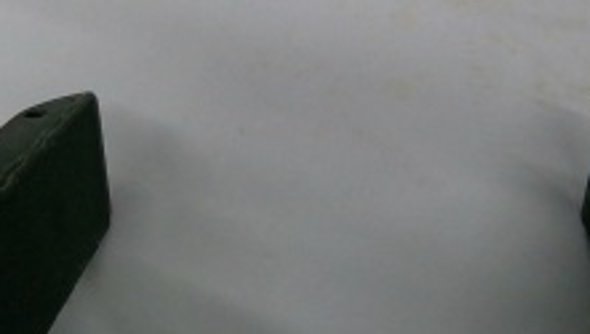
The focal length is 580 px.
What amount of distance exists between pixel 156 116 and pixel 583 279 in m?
0.081

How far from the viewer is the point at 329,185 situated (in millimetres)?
106

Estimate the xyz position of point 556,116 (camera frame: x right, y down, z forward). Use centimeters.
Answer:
(5.1, -1.0, 11.1)

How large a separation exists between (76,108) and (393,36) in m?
0.066

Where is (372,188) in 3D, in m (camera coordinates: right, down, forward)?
(0.014, 0.004, 0.105)

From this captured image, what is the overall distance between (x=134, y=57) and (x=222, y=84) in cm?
1.9

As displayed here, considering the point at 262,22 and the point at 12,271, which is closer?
the point at 12,271

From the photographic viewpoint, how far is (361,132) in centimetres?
10.9

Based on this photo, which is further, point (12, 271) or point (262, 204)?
point (262, 204)

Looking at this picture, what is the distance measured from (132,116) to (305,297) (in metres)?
0.046

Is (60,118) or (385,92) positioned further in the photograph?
(385,92)

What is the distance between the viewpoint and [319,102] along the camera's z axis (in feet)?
0.365

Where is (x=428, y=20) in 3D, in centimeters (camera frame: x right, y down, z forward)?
(2.8, -3.1, 11.8)

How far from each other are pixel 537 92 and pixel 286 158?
5.1 cm

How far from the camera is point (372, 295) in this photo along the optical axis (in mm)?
99

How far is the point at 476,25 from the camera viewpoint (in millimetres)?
118

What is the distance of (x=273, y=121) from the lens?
110 mm

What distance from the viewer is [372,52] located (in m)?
0.115

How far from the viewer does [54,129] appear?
7.4 cm

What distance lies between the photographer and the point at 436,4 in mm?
120

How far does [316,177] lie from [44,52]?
2.36 inches
